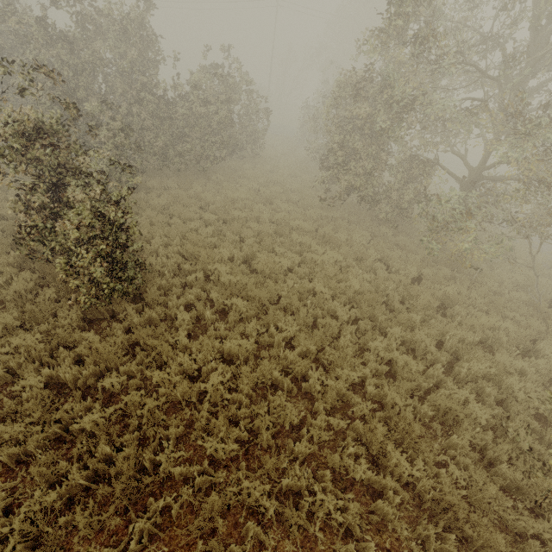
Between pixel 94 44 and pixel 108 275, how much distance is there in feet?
37.6

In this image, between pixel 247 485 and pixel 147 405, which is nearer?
pixel 247 485

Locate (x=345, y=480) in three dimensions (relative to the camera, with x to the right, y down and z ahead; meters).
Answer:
(1.10, 3.25, 4.38)

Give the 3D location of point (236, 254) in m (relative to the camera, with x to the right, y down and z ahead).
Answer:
(-1.23, -0.69, 8.66)

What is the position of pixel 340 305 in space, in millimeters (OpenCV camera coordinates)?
(1720, 796, 7387)

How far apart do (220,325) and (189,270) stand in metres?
2.36

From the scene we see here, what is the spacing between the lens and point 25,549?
126 inches

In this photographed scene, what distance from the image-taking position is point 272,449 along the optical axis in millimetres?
4609

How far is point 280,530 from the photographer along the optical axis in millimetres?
3805

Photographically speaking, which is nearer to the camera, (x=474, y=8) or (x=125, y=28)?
(x=474, y=8)

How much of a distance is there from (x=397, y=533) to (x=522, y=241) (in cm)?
1401

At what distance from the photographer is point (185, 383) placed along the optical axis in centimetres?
485

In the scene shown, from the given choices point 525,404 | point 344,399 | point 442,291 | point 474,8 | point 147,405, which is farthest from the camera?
point 474,8

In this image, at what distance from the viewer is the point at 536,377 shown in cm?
620

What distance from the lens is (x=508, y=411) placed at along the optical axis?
5.72 m

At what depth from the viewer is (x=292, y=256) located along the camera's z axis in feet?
29.1

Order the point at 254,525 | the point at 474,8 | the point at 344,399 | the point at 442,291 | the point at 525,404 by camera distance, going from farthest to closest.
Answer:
the point at 474,8, the point at 442,291, the point at 525,404, the point at 344,399, the point at 254,525

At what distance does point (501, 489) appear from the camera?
456cm

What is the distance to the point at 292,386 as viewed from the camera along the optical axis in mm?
5426

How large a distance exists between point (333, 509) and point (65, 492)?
3.70 meters

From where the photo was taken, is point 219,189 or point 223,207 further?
point 219,189

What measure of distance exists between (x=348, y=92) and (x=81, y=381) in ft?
41.1

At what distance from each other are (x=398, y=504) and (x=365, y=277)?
18.6ft
